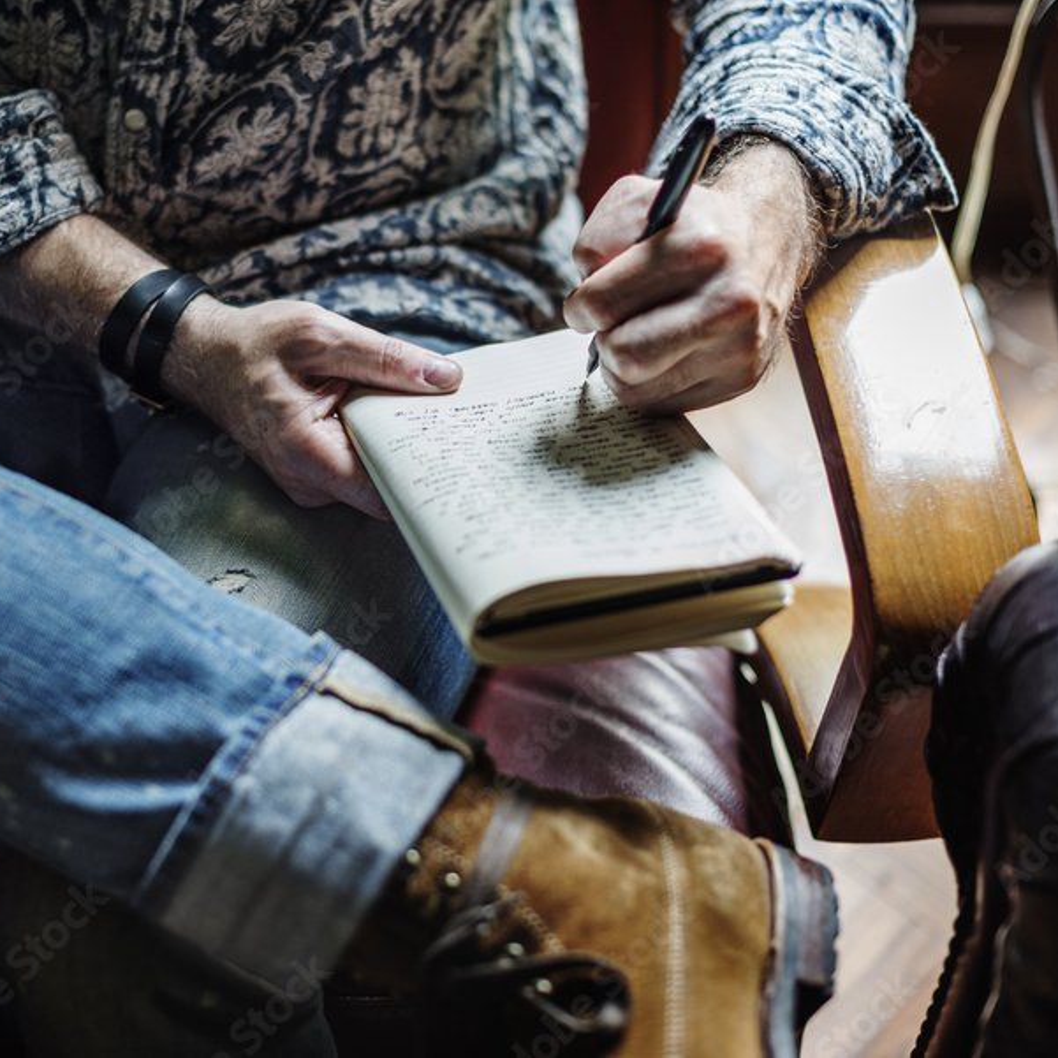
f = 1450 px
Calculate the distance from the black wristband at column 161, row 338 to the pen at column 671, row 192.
11.6 in
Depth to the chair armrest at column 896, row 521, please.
27.1 in
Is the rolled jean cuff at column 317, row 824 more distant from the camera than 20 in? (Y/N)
Y
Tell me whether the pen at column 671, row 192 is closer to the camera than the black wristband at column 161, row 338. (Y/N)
Y
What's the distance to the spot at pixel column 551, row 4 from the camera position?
37.5 in
